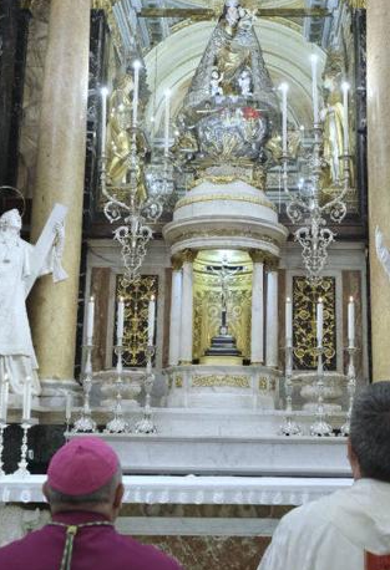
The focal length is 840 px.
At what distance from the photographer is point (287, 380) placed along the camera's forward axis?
26.8 ft

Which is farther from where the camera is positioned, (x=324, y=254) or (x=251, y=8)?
(x=251, y=8)

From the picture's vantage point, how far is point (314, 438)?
7177 millimetres

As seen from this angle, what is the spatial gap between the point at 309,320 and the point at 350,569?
8185 millimetres

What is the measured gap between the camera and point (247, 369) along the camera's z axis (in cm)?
901

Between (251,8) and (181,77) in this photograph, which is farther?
(181,77)

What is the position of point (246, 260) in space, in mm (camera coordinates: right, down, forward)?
(604, -287, 9822)

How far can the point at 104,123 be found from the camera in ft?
36.2

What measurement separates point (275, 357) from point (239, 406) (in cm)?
102

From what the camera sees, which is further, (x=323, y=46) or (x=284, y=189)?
(x=323, y=46)

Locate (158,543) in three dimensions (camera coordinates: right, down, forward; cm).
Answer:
(-23, 167, 547)

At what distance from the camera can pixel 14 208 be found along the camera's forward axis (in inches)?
369

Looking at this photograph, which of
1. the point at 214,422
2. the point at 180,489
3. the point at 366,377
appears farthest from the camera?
the point at 366,377

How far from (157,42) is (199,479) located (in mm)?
13273

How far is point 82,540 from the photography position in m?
1.95

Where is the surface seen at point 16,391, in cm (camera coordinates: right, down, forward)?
(-170, 102, 813)

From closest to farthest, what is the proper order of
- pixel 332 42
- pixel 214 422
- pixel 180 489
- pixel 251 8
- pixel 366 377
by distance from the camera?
1. pixel 180 489
2. pixel 214 422
3. pixel 366 377
4. pixel 251 8
5. pixel 332 42

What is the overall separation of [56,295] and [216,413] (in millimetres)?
2283

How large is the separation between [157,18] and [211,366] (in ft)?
30.1

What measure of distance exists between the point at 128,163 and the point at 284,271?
2.43 meters

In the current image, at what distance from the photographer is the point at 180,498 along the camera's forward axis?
4946 mm

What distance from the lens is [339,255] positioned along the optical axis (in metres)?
10.3

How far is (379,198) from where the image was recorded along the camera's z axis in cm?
938
